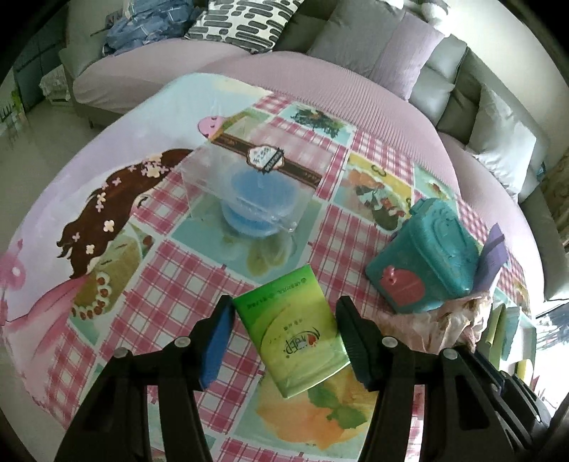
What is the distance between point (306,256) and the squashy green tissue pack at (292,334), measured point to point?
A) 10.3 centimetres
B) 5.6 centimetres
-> A
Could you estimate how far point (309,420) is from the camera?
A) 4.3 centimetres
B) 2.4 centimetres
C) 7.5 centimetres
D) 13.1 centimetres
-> D
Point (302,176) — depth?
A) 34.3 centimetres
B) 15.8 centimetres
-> B
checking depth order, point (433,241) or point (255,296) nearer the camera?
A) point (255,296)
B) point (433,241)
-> A
